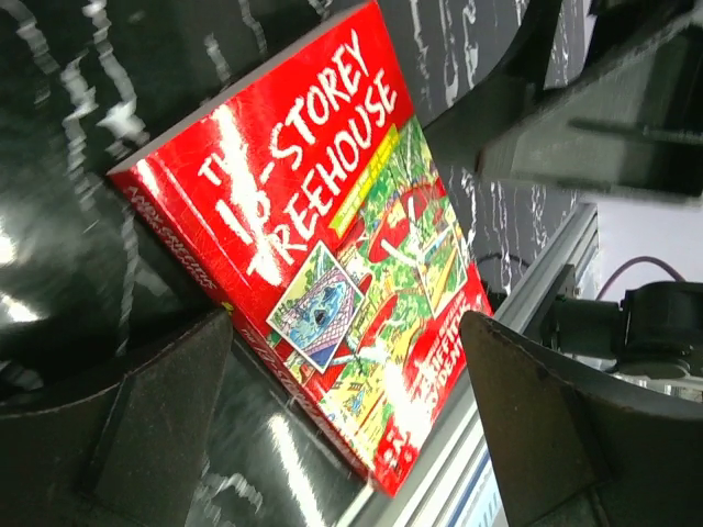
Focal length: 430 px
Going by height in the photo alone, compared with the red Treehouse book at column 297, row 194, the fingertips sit lower.
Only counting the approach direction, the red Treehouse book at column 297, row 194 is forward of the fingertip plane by 4 cm.
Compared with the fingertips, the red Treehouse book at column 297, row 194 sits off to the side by 2 cm left.
